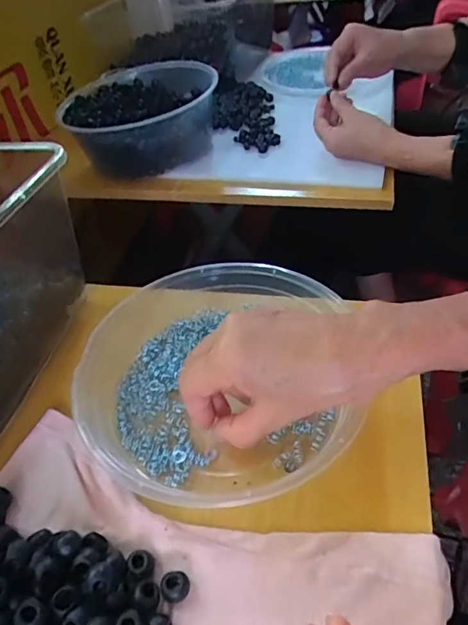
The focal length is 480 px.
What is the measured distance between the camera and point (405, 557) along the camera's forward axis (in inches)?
10.47

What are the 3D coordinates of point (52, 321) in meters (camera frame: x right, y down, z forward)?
(-0.149, 0.007, 0.395)

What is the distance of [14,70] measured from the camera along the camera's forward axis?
0.759m

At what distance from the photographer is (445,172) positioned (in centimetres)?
58.5

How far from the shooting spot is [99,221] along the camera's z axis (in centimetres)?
84.6

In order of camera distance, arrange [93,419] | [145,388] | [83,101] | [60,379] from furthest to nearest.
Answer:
[83,101] → [60,379] → [145,388] → [93,419]

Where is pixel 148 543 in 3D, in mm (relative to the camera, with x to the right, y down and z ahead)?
(-50, 136, 281)

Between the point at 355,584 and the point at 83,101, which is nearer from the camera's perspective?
the point at 355,584

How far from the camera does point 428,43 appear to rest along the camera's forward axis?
70.6 cm

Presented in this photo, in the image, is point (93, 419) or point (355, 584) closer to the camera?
point (355, 584)

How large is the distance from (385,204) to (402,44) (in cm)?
23.8

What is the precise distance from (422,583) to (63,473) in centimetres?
22.7

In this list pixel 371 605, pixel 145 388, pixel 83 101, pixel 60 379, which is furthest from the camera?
pixel 83 101

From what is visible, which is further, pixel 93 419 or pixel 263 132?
pixel 263 132

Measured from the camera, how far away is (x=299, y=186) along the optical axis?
2.137ft

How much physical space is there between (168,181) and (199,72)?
17.5 centimetres

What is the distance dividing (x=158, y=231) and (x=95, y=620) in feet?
2.298

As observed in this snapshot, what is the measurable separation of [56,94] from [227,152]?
0.373m

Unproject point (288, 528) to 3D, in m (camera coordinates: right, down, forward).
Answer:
(0.033, 0.130, 0.290)

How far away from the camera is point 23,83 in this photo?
0.772 metres

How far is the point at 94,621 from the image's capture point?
239 millimetres

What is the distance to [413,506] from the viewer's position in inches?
11.46
